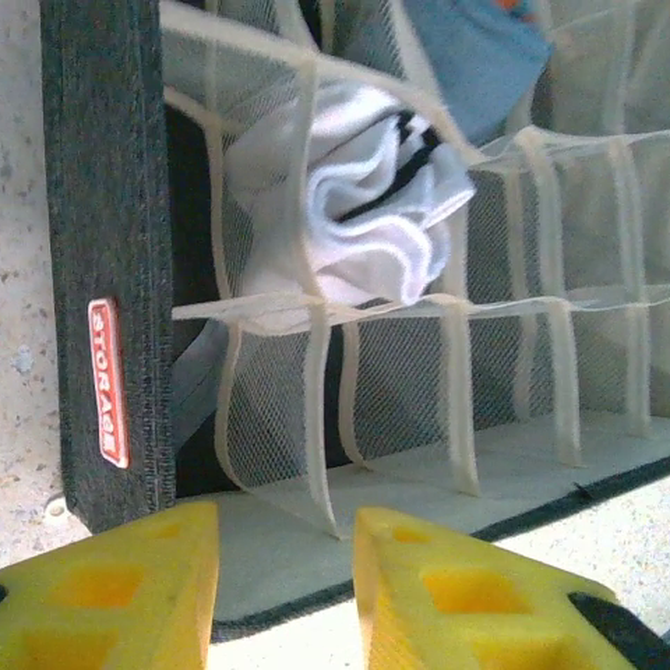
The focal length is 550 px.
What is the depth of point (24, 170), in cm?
20.5
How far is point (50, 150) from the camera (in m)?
0.198
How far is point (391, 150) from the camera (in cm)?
19.7
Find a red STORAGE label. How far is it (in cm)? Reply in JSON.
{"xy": [106, 380], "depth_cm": 14.8}
